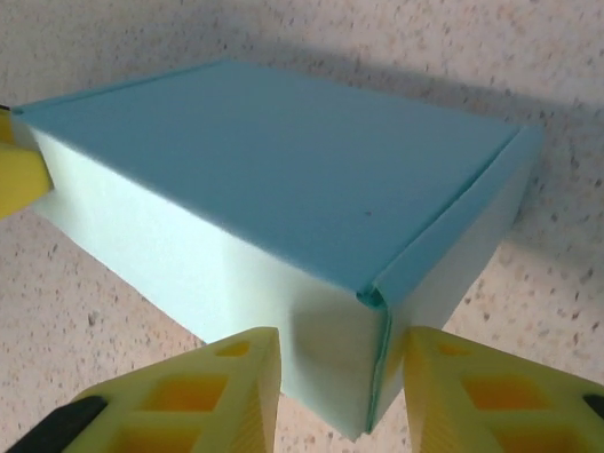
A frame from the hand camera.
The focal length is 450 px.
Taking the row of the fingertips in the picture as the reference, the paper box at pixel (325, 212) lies above it.
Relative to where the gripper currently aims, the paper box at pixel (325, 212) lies 3 millimeters left and 21 millimeters up.
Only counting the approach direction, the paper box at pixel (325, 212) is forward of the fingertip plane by 20 millimeters.
